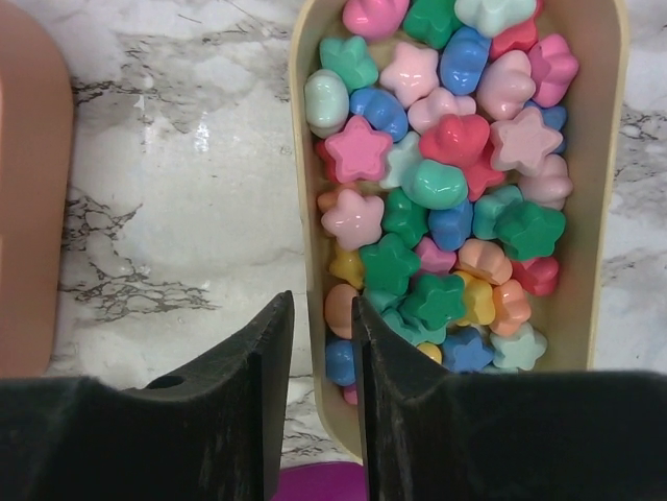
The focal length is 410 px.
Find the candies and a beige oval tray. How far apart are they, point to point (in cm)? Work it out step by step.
Candies: pixel (448, 198), depth: about 14.3 cm
Beige oval tray: pixel (599, 209), depth: about 13.5 cm
Gap across the image: about 4.9 cm
Depth gap = 14.3 - 13.5 = 0.8 cm
Straight-line distance = sqrt(gap across the image^2 + depth gap^2) = sqrt(4.9^2 + 0.8^2) = 5.0 cm
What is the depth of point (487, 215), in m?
0.155
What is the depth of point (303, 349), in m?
0.200
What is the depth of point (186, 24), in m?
0.165
